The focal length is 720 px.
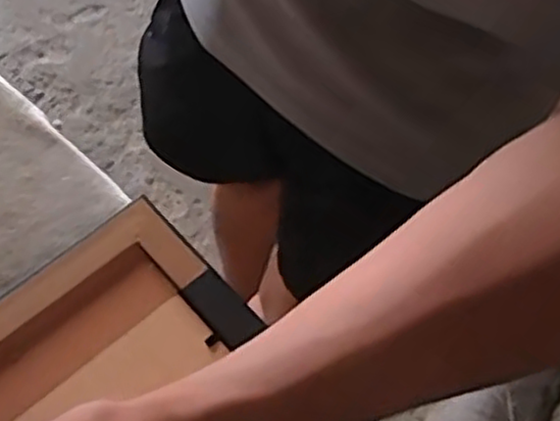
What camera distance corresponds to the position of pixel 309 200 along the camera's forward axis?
0.641 metres

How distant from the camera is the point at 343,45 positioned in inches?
19.49

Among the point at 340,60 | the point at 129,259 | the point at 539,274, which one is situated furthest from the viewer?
the point at 340,60

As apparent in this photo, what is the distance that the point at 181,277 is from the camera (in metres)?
0.344

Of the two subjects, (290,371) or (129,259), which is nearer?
(290,371)

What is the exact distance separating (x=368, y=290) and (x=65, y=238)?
0.159 metres

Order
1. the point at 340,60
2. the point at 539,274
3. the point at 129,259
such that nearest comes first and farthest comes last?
the point at 539,274, the point at 129,259, the point at 340,60

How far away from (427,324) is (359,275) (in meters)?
0.031

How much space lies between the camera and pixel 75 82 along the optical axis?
4.459ft

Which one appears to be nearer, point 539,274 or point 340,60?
point 539,274

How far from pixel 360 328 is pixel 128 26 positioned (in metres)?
1.269

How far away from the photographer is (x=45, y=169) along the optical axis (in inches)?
14.60

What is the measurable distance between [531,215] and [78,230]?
0.204 m

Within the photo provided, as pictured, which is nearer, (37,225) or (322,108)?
(37,225)

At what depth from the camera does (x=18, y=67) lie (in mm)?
1348

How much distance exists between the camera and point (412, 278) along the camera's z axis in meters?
0.268

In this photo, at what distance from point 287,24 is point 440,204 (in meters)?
0.258

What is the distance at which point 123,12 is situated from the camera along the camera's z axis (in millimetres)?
1430

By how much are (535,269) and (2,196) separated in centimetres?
24.3

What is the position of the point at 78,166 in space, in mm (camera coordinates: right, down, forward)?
(-108, -24, 378)

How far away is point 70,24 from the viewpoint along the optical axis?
1.408 meters

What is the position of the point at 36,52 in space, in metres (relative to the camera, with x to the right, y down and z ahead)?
(-0.478, -0.314, 1.365)

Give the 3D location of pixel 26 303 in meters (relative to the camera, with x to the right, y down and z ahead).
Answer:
(-0.117, 0.044, 0.321)
